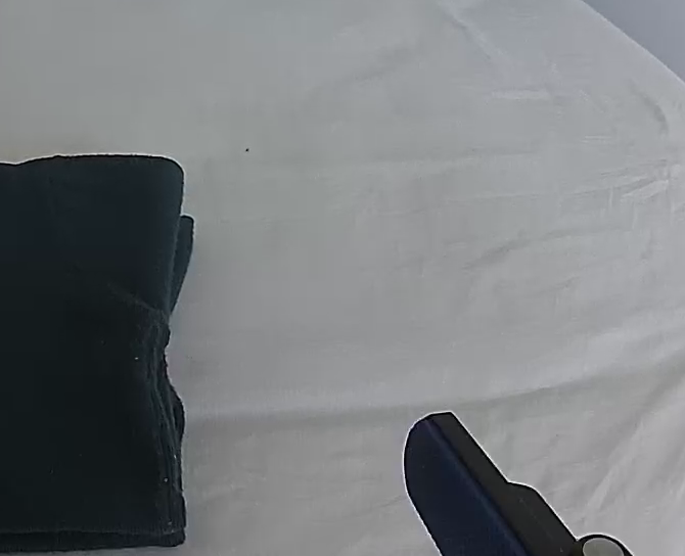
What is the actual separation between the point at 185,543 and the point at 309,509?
0.057m

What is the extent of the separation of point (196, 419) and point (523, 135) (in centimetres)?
39.9

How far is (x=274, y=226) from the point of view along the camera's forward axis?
406 millimetres

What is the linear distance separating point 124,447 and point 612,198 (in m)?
0.429

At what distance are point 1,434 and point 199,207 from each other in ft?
0.695

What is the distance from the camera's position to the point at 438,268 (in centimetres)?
40.3

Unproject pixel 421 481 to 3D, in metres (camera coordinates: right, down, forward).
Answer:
(0.017, 0.038, 0.114)

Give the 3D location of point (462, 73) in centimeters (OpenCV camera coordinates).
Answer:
(13.4, -20.6, 62.9)

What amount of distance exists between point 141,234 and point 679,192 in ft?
1.547

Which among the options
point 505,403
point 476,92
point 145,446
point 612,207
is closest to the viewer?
point 145,446

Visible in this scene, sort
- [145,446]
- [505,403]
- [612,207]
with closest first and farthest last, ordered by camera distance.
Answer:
[145,446] → [505,403] → [612,207]

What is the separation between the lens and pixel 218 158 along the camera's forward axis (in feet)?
1.478

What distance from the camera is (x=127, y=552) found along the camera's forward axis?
0.237 metres

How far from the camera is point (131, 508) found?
0.229 m

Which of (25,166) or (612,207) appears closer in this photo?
(25,166)

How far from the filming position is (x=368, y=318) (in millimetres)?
361

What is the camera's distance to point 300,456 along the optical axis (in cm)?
28.9

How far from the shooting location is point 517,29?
76.2 cm

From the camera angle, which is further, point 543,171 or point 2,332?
point 543,171

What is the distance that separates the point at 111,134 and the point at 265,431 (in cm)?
28.3

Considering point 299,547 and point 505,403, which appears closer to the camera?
point 299,547

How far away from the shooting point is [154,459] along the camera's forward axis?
248mm

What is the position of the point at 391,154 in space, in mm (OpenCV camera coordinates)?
(41, -95, 493)
